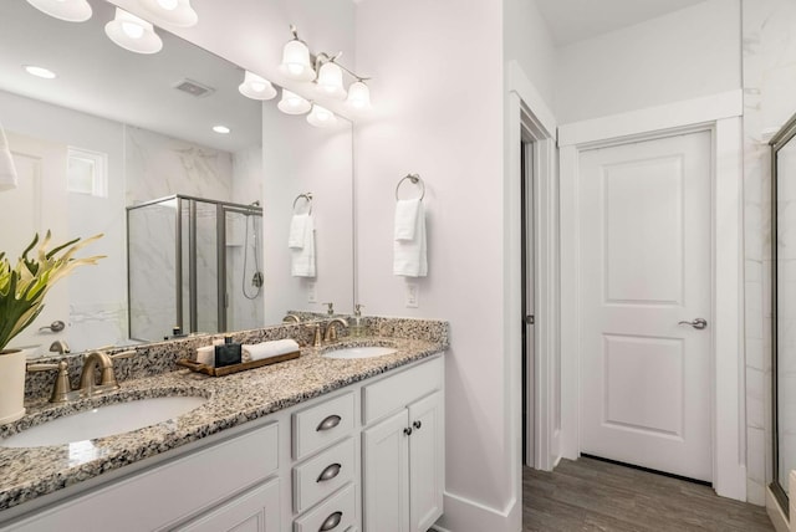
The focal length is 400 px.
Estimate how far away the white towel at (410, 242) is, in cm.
193.6
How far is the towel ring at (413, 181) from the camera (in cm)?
201.7
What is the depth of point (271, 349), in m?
1.528
